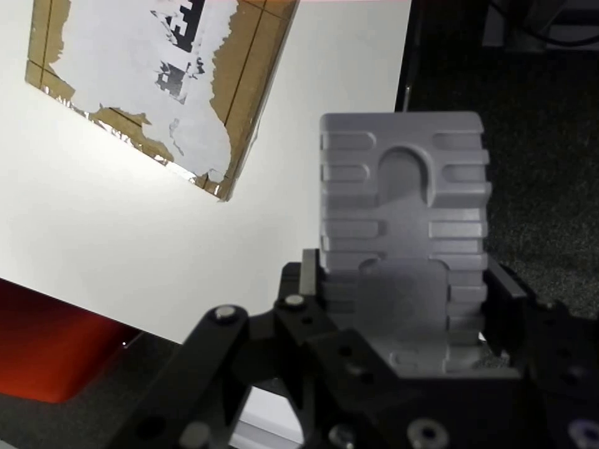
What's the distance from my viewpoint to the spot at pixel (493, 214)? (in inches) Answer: 41.1 inches.
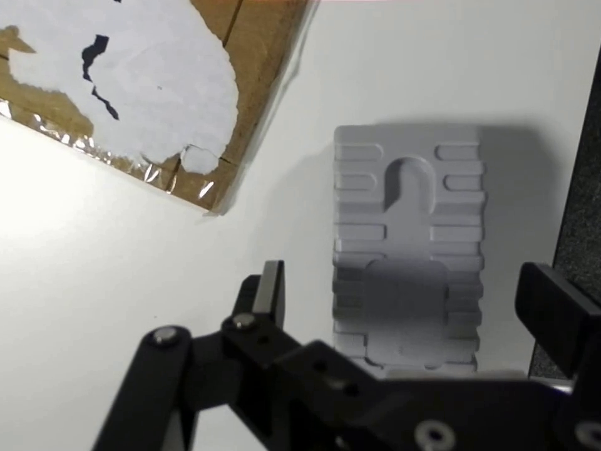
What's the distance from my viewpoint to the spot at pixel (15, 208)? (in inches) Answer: 8.9 inches.
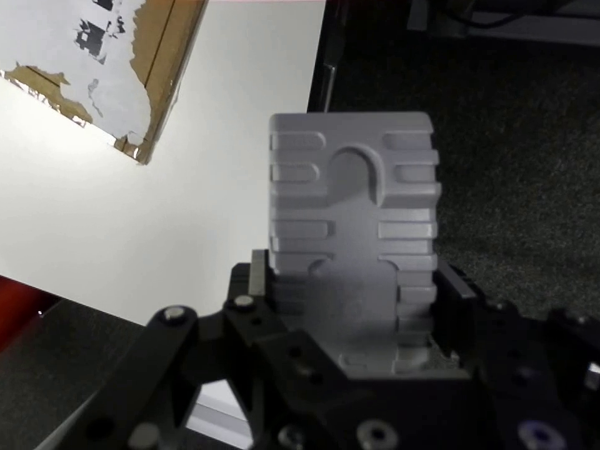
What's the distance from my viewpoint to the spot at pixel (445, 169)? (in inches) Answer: 42.3 inches.
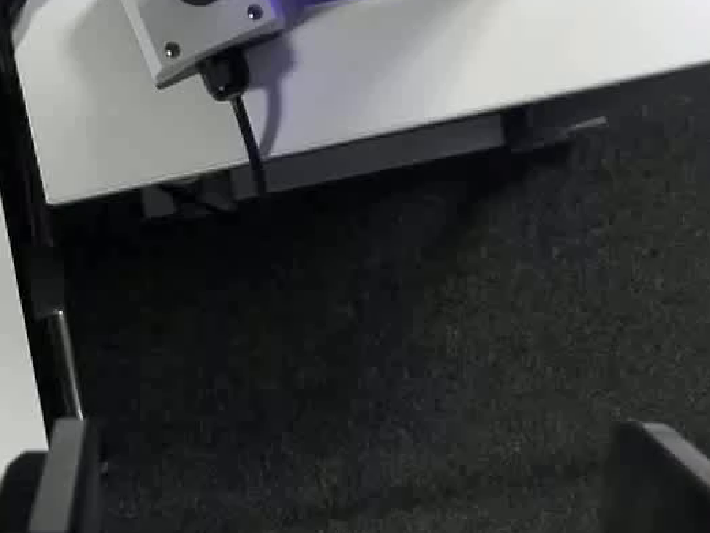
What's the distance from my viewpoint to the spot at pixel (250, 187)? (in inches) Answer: 47.7 inches.
